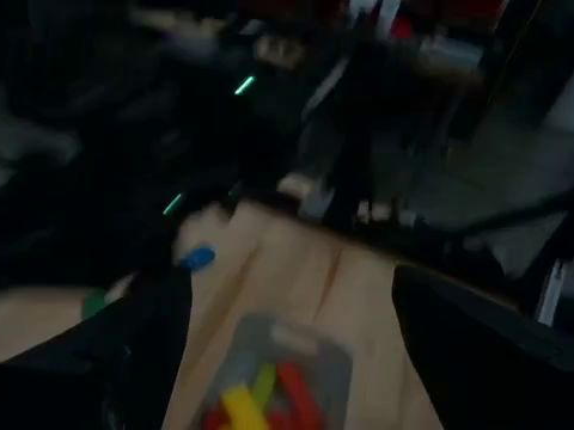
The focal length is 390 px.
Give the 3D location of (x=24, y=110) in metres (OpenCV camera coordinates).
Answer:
(-1.899, -0.757, 2.656)

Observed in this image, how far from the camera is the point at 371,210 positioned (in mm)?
869

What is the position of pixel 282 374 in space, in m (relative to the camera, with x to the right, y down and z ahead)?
(-0.006, 0.192, 0.462)

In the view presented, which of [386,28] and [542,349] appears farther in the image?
[386,28]

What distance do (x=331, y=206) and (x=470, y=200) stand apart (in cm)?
272.4

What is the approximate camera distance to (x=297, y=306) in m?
0.594

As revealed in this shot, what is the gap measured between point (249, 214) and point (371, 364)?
0.374 meters

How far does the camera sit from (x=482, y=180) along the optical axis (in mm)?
3617

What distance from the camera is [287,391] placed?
44.9cm

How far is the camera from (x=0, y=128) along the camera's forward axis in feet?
8.096

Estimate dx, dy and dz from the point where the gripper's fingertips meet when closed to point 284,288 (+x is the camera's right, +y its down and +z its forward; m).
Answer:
(-0.008, 0.098, 0.511)

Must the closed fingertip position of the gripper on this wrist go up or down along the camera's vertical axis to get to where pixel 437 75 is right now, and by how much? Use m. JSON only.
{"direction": "up", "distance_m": 0.865}

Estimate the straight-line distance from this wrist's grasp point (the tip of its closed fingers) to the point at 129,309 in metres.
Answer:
0.048

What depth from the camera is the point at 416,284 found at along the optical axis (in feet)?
0.311

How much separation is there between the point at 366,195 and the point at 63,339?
74.5cm

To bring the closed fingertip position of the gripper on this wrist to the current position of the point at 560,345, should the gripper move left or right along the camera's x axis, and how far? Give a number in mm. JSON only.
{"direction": "right", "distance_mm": 42}

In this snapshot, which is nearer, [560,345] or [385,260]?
[560,345]

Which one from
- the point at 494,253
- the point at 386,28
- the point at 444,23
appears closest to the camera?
the point at 494,253

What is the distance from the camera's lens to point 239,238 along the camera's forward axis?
703mm

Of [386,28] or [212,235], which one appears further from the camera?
[386,28]

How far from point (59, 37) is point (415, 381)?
11.037 ft

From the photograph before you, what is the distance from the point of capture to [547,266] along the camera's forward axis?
0.690 metres

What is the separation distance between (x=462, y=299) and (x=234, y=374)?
1.406 ft

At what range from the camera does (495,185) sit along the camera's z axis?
3.570 meters

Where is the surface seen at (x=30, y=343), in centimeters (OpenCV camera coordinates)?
(-30.2, 15.1, 43.0)

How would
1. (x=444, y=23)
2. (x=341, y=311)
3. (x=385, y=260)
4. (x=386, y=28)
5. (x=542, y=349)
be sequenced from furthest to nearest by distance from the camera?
(x=444, y=23), (x=386, y=28), (x=385, y=260), (x=341, y=311), (x=542, y=349)

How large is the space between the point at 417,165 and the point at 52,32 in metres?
3.192
